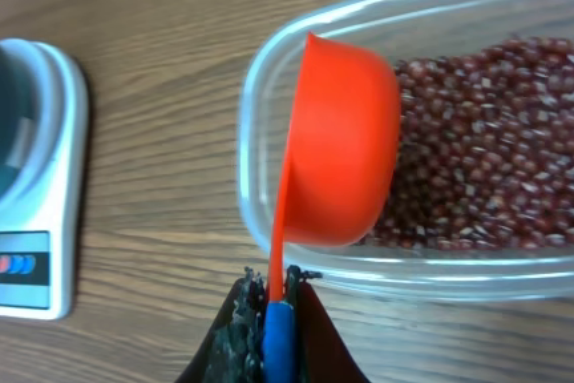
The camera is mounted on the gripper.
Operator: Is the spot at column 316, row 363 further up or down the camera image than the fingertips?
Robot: down
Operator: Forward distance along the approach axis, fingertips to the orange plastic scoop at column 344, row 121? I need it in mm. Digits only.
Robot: 38
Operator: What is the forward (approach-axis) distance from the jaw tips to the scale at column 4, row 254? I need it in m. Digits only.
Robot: 0.190
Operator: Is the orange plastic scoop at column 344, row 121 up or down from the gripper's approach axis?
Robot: up
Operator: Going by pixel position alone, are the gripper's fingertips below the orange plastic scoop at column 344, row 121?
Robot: yes
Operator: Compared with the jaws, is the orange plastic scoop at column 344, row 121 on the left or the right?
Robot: right
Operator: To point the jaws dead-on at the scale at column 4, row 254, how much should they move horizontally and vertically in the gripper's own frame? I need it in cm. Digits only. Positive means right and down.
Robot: (-21.7, 14.2)
